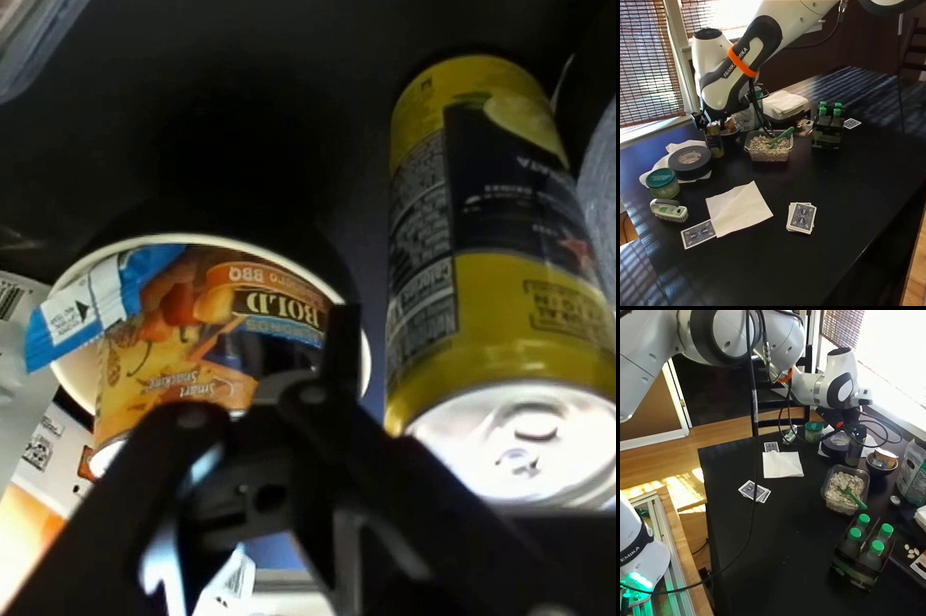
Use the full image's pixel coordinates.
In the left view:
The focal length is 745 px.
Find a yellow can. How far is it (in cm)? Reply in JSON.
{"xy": [512, 290], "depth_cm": 15.9}
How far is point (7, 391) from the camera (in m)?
0.29
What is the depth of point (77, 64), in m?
0.26
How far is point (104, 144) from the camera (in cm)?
28.3
